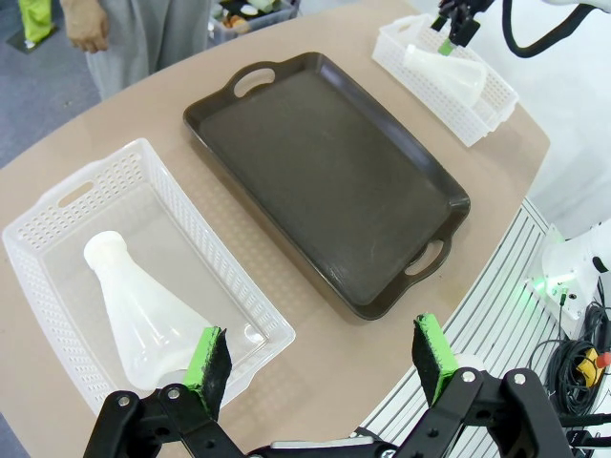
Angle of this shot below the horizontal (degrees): 64°
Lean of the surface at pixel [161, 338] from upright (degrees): 51°
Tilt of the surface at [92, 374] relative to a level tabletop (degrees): 88°
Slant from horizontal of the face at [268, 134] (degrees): 1°
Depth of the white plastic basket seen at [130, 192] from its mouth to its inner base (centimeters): 8 cm
